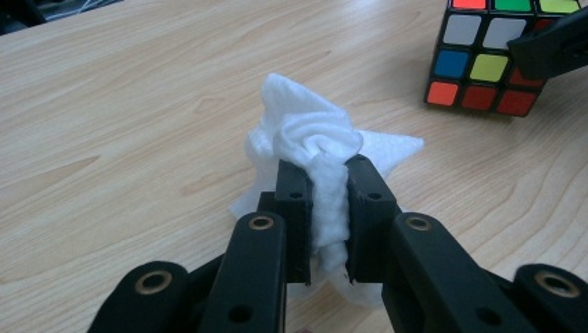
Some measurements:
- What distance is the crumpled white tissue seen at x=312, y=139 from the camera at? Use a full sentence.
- From the lens, the crumpled white tissue seen at x=312, y=139 is about 97 mm away.
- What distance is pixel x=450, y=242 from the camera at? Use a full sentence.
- From the lens, pixel x=450, y=242 is about 62 mm away.
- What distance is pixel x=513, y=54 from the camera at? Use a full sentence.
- From the lens, pixel x=513, y=54 is about 145 mm away.
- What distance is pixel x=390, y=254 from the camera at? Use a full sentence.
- From the lens, pixel x=390, y=254 is about 71 mm away.
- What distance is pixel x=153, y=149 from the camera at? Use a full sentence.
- From the lens, pixel x=153, y=149 is about 182 mm away.
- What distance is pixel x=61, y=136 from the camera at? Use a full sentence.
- From the lens, pixel x=61, y=136 is about 192 mm away.
